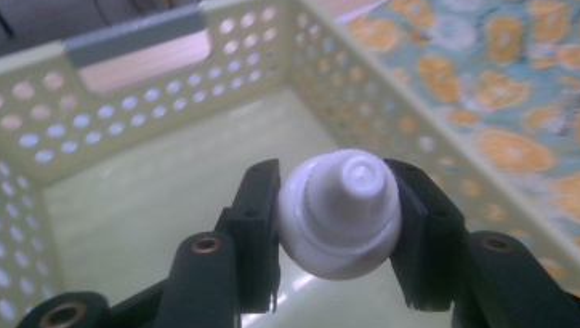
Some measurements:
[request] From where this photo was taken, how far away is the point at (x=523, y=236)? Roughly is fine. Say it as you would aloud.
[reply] fifteen centimetres
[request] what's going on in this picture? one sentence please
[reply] a dark gripper is holding a small white rounded object with a nozzle-like tip over a pale basket with holes in its sides, next to a patterned cloth.
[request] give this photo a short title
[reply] gripper holding white object over basket
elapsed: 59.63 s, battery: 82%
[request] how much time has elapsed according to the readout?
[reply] 59.63 s
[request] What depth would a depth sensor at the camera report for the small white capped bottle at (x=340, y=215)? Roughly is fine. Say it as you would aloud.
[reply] seven centimetres
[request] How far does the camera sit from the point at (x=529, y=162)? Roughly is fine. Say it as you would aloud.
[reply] twenty-five centimetres
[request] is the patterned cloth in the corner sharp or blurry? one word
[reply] blurry
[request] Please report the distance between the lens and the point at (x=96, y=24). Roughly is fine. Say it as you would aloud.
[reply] one hundred thirty-seven centimetres
